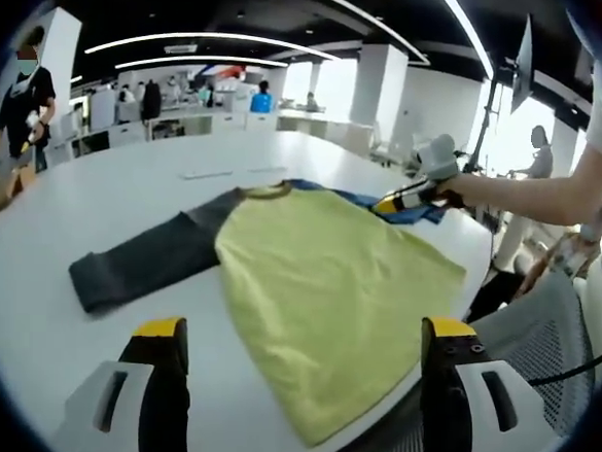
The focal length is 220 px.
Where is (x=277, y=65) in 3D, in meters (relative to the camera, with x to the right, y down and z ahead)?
(-0.721, -4.871, 5.301)

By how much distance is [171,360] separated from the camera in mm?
62

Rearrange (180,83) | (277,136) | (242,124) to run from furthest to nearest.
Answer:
(180,83)
(242,124)
(277,136)

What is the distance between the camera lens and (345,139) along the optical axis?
3050mm

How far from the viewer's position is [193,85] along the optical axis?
447.3 centimetres

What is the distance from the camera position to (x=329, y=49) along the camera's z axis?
161.08 inches

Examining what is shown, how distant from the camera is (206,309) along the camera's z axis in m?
0.208

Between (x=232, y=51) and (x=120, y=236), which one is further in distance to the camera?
(x=232, y=51)

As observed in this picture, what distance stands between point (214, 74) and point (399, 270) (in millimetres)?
6520

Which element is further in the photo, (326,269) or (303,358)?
(326,269)

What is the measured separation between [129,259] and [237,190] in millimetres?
262

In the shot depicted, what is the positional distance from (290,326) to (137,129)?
8.025 feet

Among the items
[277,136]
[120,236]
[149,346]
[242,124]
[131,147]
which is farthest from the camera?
[242,124]

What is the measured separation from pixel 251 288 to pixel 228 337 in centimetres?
6.7

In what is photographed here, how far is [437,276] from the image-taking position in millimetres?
299

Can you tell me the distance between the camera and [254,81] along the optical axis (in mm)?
4140

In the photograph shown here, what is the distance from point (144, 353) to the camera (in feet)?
0.202

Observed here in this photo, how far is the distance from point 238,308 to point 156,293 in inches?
4.05

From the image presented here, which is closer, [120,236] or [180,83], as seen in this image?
[120,236]

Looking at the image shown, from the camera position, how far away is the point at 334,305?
23.9 cm

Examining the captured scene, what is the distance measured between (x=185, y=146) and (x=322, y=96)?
203.38 inches

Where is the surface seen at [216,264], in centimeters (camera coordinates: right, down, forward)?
(-11.1, 5.0, 26.9)

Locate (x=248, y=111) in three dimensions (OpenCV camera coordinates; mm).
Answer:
(-600, -1309, 2212)
